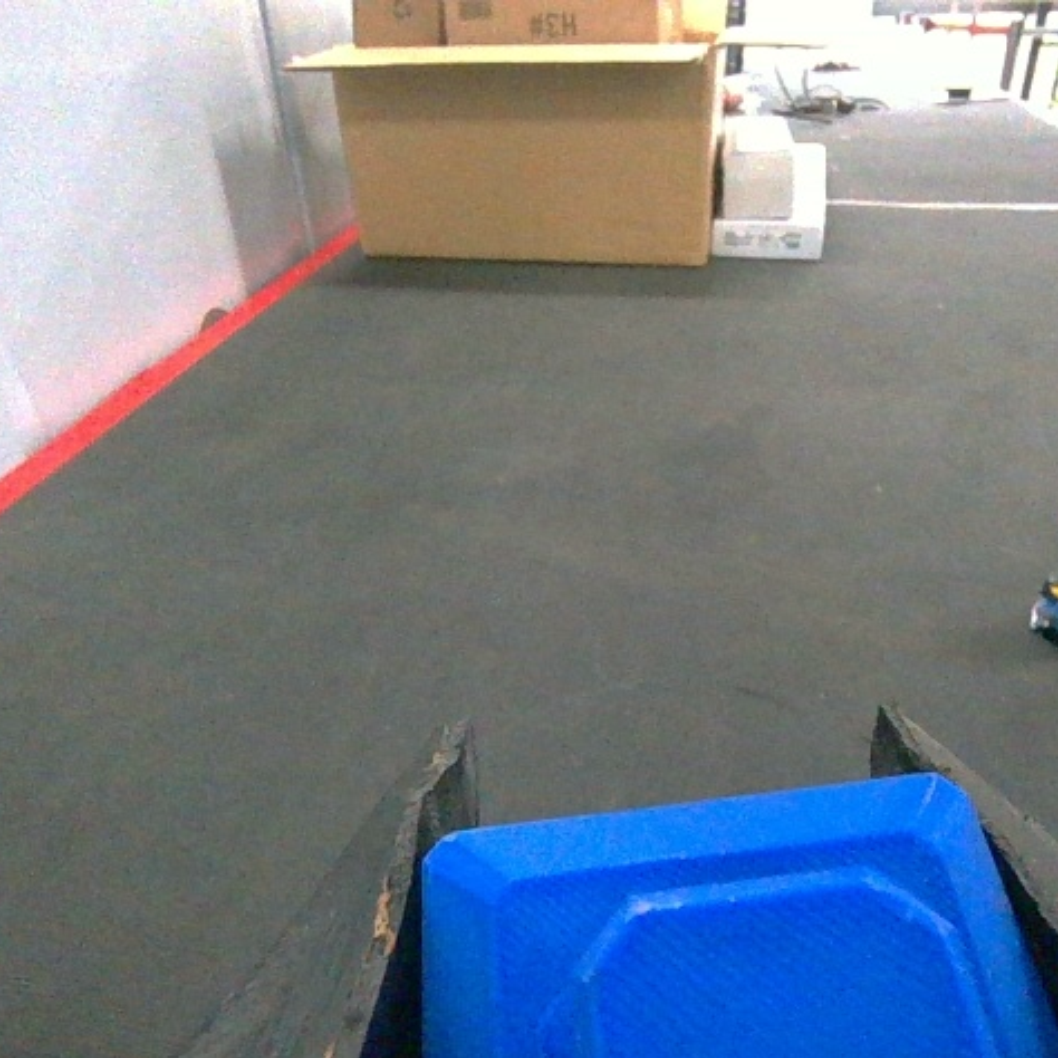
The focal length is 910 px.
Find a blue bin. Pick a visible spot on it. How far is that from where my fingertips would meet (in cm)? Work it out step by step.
Where the fingertips would meet: pixel (674, 762), depth ~ 10.0 cm
Blue bin: pixel (809, 927), depth ~ 6.2 cm
Forward = object depth - fingertip depth = 6.2 - 10.0 = -3.8 cm
Right of the fingertips ~ 0.6 cm
Down from the fingertips ~ 0.3 cm
Total distance = sqrt(forward**2 + right**2 + down**2) = sqrt((-3.8)**2 + 0.6**2 + 0.3**2) = 3.9 cm
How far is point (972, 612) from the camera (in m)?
0.54
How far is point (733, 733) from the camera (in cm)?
46.5
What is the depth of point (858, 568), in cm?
58.4
